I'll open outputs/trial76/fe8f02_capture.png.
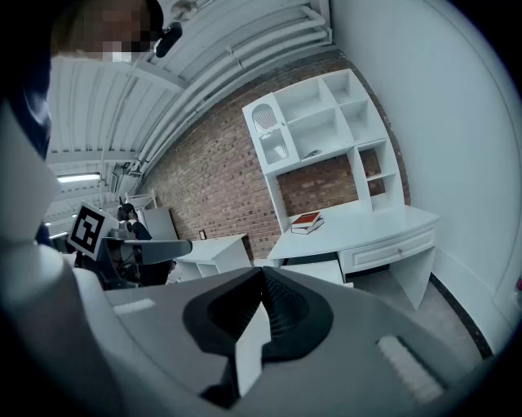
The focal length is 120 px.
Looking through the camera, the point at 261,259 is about 146 centimeters away.
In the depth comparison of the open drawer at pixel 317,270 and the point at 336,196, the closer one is the open drawer at pixel 317,270.
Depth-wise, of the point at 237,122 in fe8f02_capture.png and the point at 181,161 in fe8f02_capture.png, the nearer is the point at 237,122 in fe8f02_capture.png.
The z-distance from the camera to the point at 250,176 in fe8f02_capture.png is 134 centimeters.
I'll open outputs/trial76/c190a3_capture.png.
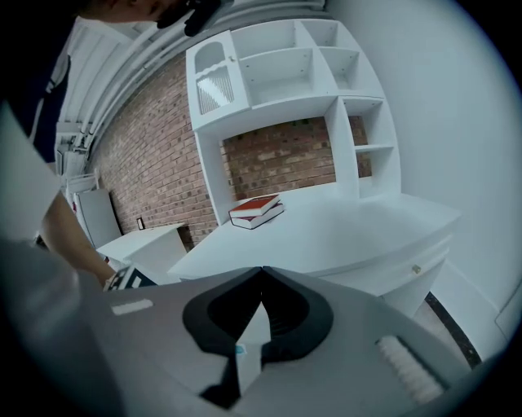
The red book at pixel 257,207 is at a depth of 49 centimeters.
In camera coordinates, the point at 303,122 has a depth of 70 centimeters.
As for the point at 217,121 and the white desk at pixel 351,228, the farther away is the point at 217,121.
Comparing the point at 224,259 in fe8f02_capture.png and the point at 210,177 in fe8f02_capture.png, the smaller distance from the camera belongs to the point at 224,259 in fe8f02_capture.png.
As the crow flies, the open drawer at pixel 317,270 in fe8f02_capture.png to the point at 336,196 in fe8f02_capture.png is 76 centimeters.
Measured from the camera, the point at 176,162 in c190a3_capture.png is 90 centimeters away.
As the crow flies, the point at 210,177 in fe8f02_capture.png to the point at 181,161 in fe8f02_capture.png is 74 centimeters.
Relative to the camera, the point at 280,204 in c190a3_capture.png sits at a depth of 61 centimeters.
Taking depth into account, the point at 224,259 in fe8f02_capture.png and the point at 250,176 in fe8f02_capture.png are 90 centimeters apart.
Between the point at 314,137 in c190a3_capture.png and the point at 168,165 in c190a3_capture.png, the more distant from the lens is the point at 168,165 in c190a3_capture.png.
